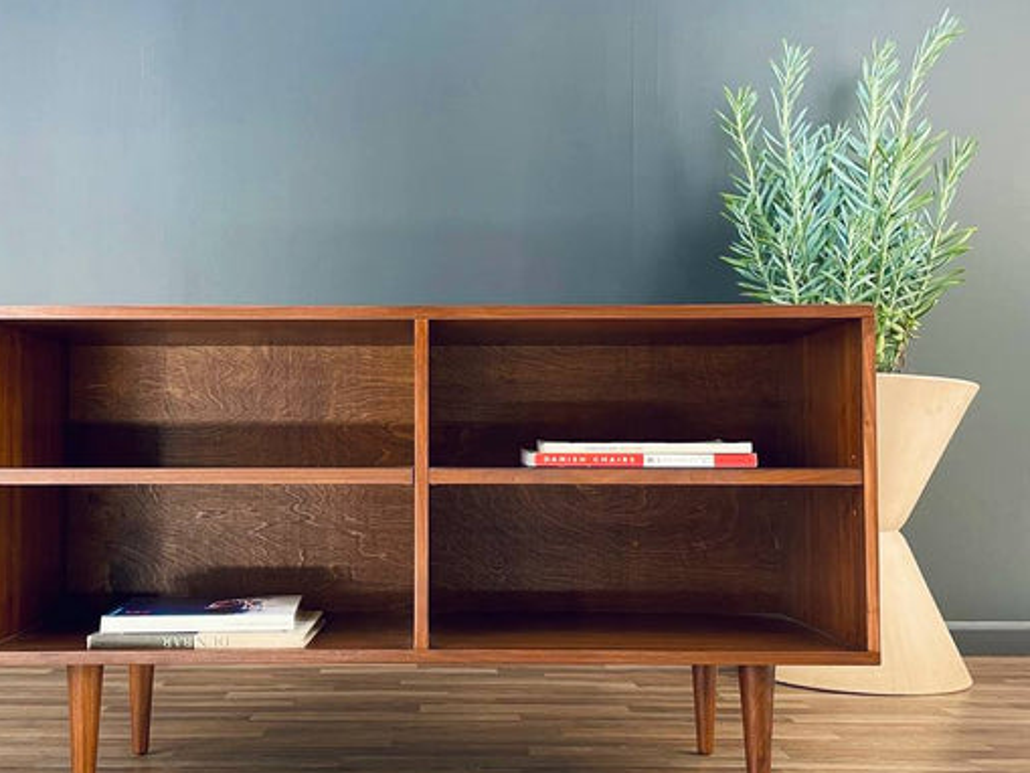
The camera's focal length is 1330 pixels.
Taking depth into account, what's the distance between the red book located at (638, 460) and the tan planter located at (899, 573)?
=> Around 0.84 m.
Taking depth into account, what's the distance between the potted plant located at (885, 262) and the white book located at (644, 446)?
=> Around 0.82 m.
Taking depth into account, what's the distance between point (941, 545) and point (413, 181)?
=> Around 1.18 m.
Taking depth into account, what's the distance between point (124, 51) and point (494, 353)?
=> Around 1.14 m.
Compute the depth of the white book located at (644, 446) in camera coordinates.
=> Around 1.54 m.
